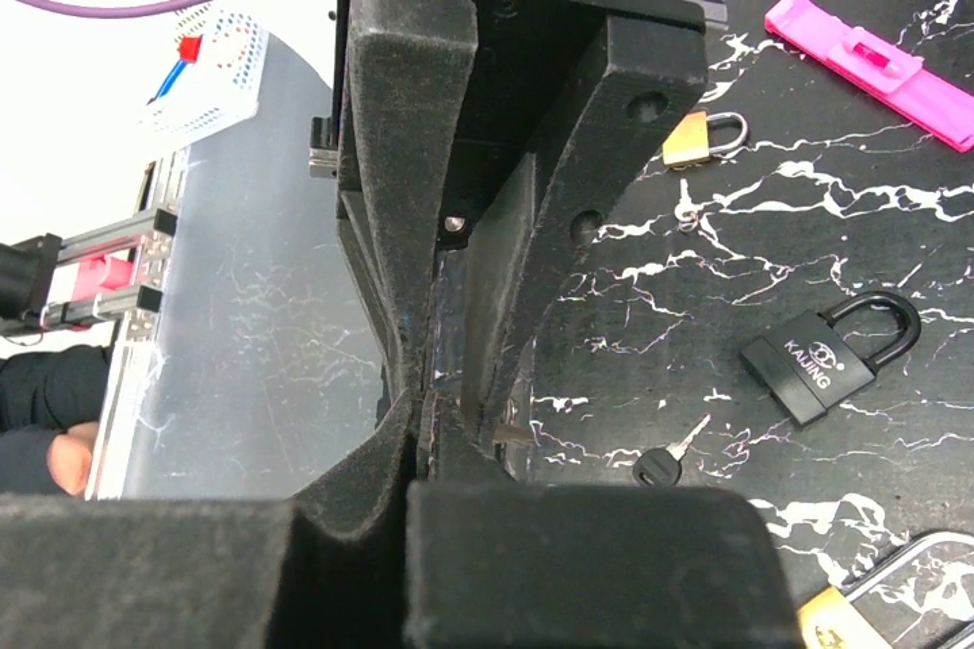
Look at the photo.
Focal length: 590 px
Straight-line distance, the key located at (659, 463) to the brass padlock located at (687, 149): 22.2cm.
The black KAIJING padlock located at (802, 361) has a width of 4.8cm.
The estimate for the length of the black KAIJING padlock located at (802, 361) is 8.8cm.
